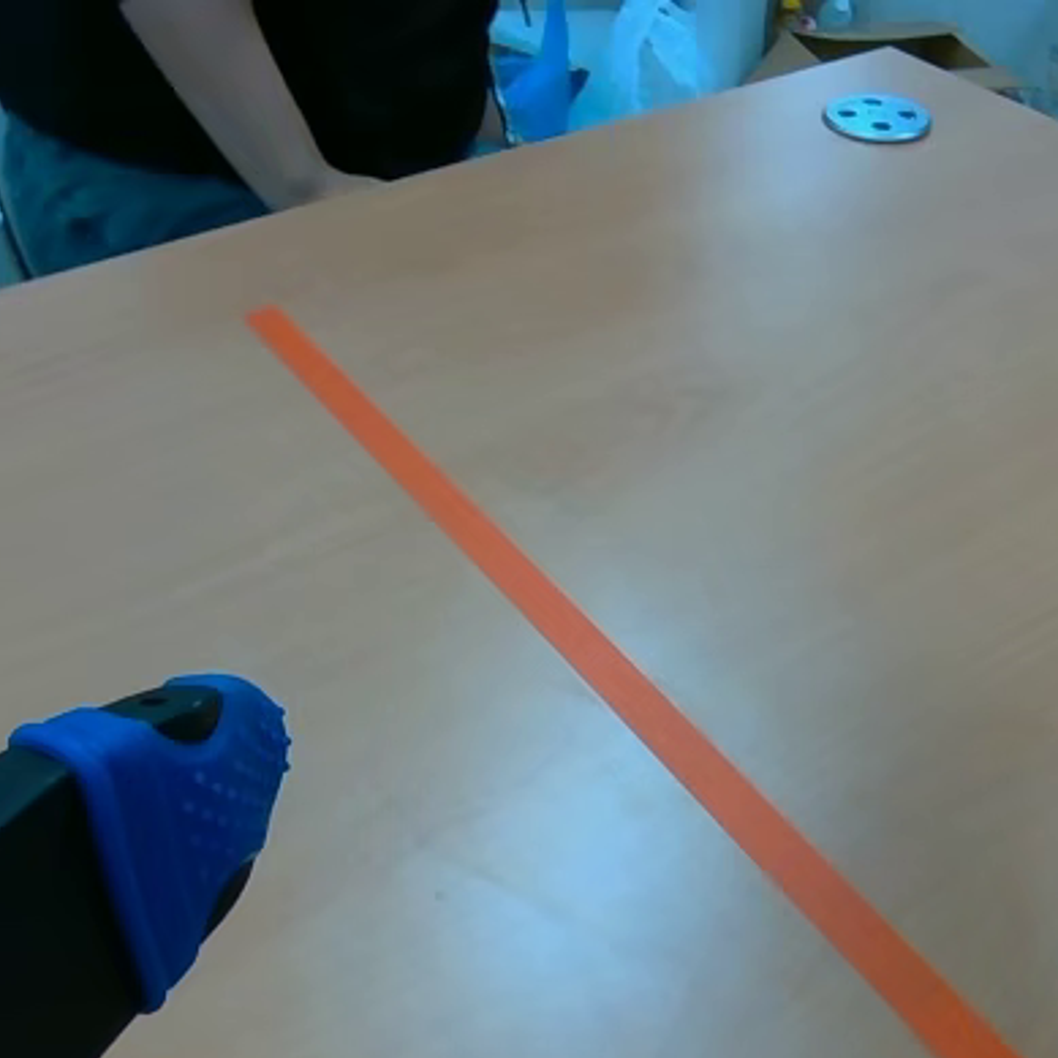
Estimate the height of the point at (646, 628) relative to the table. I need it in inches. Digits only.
0.0
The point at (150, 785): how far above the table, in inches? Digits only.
9.2
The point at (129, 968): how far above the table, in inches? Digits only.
8.7
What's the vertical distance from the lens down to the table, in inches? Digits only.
12.2
